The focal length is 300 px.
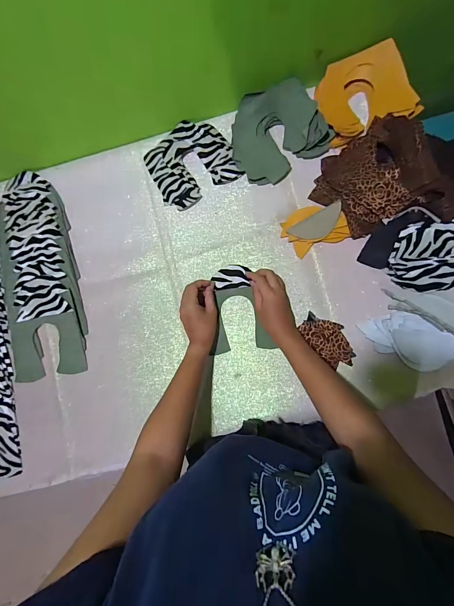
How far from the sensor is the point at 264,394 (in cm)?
51.7

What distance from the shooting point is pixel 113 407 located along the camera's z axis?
1.790 feet

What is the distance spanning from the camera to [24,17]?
422 millimetres

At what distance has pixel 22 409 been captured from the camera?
1.823 feet

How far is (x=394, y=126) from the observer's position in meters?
0.498

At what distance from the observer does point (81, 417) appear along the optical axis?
0.545 m

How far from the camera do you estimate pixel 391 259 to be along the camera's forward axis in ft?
1.620

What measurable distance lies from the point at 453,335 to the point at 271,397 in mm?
311

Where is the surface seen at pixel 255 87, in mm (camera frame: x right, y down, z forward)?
(57, -422, 582)

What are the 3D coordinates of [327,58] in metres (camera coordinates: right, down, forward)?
(0.179, -0.436, 0.529)

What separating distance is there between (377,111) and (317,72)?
0.430 ft

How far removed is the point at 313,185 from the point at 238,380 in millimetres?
389

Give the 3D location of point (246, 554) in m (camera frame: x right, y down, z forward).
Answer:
(0.015, 0.187, 0.221)

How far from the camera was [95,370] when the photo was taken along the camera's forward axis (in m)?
0.557

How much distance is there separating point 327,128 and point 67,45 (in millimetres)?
446

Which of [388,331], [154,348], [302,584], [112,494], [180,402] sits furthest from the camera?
[154,348]

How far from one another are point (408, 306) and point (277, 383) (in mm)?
254

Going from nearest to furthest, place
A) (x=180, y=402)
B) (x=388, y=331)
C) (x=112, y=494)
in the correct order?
(x=112, y=494)
(x=180, y=402)
(x=388, y=331)

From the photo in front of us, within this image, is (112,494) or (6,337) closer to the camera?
(112,494)

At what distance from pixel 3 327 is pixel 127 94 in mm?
507

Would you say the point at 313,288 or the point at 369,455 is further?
the point at 313,288

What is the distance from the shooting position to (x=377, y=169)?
0.507 m

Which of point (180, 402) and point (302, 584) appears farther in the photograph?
point (180, 402)
